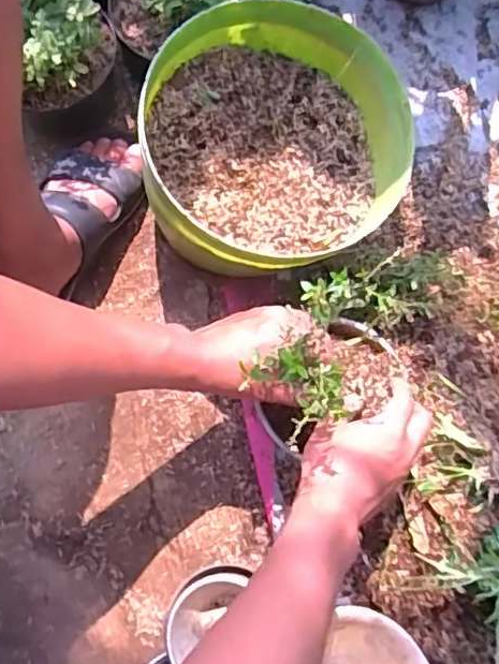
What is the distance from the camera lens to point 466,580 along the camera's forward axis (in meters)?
0.645

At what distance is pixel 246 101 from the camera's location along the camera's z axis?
25.41 inches

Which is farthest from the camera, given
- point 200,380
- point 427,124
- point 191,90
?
point 427,124

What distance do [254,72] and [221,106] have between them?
5.7cm

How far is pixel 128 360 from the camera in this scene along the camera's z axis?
469mm

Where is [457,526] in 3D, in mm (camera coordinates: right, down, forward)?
(206, 191, 680)

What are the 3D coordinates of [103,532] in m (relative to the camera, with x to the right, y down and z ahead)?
(-0.163, 0.220, 0.714)

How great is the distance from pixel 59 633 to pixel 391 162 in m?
0.606

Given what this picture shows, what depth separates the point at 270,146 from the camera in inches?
26.34

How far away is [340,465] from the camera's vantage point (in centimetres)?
53.4

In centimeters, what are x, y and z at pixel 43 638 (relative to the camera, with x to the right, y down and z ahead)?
(-22.3, 32.6, 69.7)

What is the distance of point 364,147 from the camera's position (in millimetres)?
674

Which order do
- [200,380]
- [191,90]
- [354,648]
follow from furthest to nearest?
[354,648]
[191,90]
[200,380]

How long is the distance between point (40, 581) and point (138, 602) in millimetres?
111

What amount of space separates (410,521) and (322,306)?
1.171ft

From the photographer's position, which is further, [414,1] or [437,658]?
[414,1]

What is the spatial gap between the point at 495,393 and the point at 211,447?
0.307 m

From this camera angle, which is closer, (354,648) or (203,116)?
(203,116)

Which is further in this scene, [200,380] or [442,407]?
[442,407]

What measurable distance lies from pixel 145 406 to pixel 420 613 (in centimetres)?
36.5

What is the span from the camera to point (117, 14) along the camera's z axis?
2.345 feet

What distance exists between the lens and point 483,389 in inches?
27.47

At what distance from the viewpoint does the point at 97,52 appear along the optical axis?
67.4 centimetres
